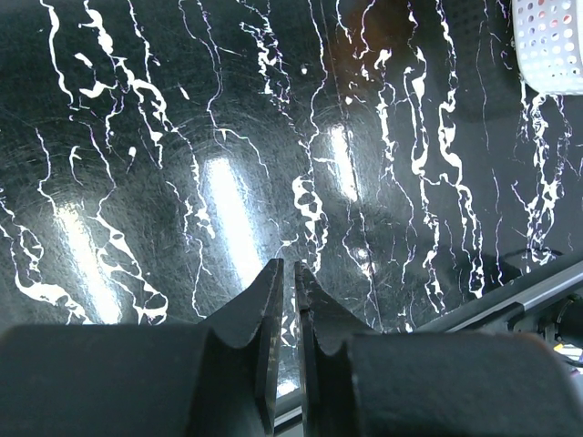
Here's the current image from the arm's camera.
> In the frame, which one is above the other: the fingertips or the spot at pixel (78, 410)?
The fingertips.
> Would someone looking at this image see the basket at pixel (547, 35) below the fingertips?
No.
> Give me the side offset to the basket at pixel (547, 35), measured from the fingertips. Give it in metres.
0.245 m to the right.
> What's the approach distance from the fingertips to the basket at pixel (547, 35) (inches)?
About 10.8 in.
